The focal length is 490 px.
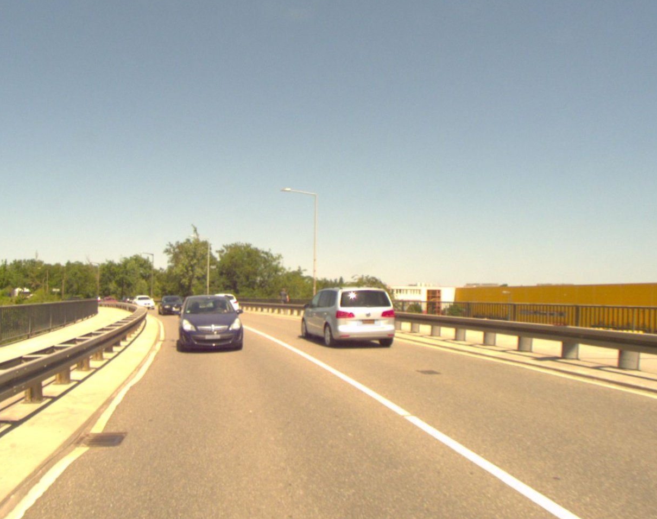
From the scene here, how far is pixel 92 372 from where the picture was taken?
8.87 m

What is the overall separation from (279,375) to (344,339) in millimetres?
2841

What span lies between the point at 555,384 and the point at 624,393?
1065 mm

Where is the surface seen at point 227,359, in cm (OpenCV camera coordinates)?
(-251, 245, 1179)

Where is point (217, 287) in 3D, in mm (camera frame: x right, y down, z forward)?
(-14071, 3420, 60428)

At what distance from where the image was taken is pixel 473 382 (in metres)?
9.32

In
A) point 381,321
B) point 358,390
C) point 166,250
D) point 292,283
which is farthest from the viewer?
point 166,250

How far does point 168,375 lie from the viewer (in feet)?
31.1

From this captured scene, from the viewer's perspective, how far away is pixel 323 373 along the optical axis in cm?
993

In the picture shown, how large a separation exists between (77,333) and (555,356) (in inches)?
561

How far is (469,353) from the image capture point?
13.0 metres

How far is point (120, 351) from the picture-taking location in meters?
12.0

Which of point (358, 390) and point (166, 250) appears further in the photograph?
point (166, 250)

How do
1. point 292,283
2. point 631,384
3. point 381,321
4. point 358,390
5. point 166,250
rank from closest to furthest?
point 358,390 < point 631,384 < point 381,321 < point 292,283 < point 166,250

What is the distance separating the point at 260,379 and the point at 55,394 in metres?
3.76

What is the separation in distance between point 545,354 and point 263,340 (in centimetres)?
806

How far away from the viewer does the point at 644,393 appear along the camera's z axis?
831 centimetres

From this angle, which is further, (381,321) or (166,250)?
(166,250)

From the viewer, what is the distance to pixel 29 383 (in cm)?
487

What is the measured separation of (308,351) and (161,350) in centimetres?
411

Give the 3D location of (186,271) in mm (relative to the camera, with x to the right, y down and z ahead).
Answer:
(-19982, 1492, 66719)

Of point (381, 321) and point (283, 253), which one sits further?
point (283, 253)

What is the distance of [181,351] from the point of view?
1225cm
